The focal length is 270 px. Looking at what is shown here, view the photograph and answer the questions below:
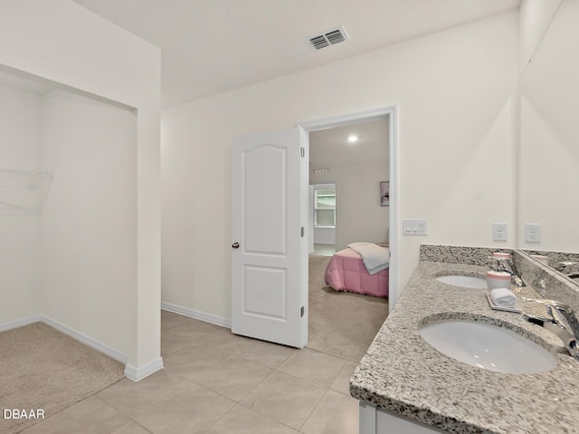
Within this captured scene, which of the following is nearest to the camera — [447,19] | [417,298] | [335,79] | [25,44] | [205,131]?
[417,298]

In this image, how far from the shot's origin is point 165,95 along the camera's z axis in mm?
3081

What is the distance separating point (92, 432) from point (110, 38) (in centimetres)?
248

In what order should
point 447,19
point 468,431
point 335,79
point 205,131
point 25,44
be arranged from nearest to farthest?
point 468,431 → point 25,44 → point 447,19 → point 335,79 → point 205,131

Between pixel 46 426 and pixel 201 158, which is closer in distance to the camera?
pixel 46 426

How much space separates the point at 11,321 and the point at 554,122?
4.67 m

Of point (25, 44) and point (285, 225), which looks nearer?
point (25, 44)

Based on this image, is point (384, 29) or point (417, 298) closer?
point (417, 298)

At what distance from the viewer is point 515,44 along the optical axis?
1.81 meters

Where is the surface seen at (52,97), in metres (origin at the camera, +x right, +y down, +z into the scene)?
(-2.59, -1.31, 2.98)

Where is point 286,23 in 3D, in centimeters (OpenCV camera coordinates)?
(-2, -136, 193)

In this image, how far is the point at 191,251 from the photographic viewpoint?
10.7 ft

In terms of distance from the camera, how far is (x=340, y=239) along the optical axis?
7.46 meters

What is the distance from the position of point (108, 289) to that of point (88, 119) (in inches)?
60.8

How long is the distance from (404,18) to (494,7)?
1.80 ft

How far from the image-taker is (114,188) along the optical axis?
225 cm

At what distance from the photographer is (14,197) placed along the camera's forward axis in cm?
293

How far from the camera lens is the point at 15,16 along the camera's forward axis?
144 cm

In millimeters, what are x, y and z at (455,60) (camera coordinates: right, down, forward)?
(1184, -1119, 1969)

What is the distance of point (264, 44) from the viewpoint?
216 centimetres

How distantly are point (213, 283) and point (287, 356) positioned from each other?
1.19 meters

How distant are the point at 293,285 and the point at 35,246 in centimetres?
300

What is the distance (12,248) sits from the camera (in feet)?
9.61
